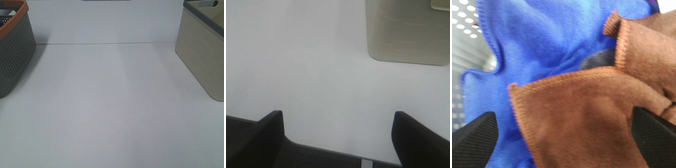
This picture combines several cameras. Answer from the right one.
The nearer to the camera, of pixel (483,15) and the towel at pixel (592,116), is the towel at pixel (592,116).
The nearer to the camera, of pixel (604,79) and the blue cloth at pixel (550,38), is pixel (604,79).
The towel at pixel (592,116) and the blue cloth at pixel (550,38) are 8.6 cm apart.
